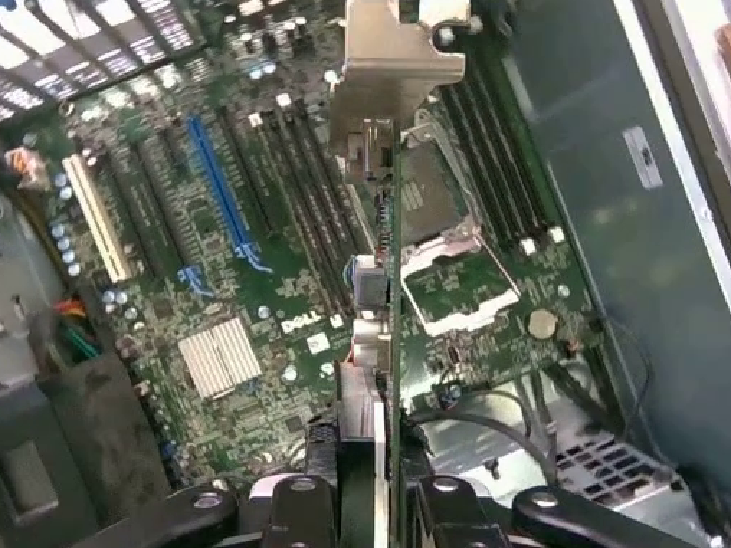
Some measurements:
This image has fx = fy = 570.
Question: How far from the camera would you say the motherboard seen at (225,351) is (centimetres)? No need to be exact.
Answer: 37 cm

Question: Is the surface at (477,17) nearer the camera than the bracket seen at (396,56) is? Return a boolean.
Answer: false

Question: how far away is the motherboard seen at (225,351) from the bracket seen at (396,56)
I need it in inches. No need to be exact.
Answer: 12 in

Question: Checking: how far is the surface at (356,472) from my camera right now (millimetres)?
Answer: 132 mm

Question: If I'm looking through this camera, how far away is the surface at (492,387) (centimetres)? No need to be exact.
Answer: 39 cm

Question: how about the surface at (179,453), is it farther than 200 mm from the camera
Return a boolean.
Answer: true

